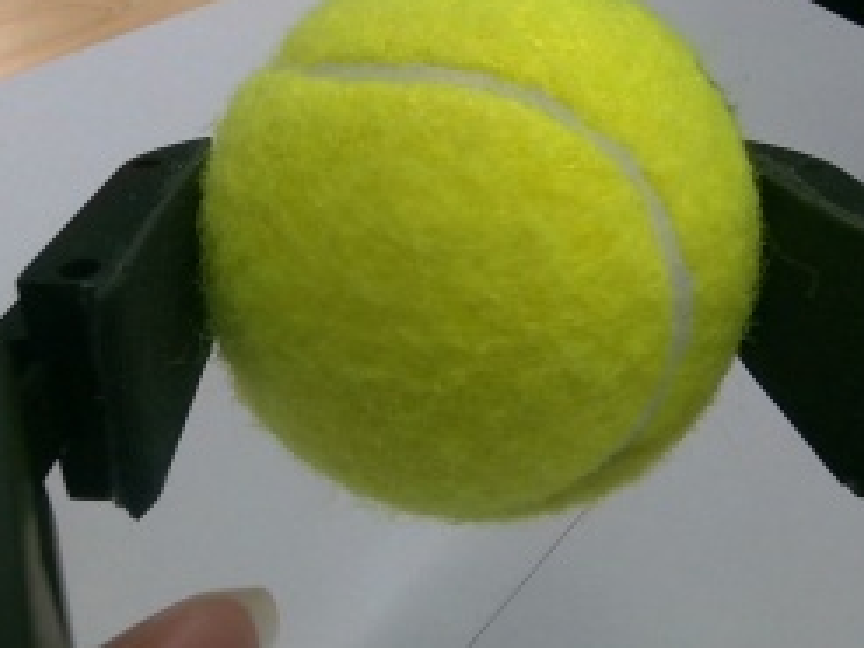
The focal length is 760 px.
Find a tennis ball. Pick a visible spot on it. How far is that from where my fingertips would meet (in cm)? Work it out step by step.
Where the fingertips would meet: at (453, 226), depth ~ 10.8 cm
Tennis ball: at (477, 225), depth ~ 7.7 cm
Ahead = object depth - fingertip depth = 7.7 - 10.8 = -3.1 cm
Right of the fingertips ~ 0.1 cm
Down from the fingertips ~ 0.1 cm
Straight-line distance = sqrt(ahead**2 + right**2 + down**2) = sqrt((-3.1)**2 + 0.1**2 + 0.1**2) = 3.1 cm
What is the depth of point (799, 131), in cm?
39.8
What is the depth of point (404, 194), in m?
0.08
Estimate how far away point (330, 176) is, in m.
0.08
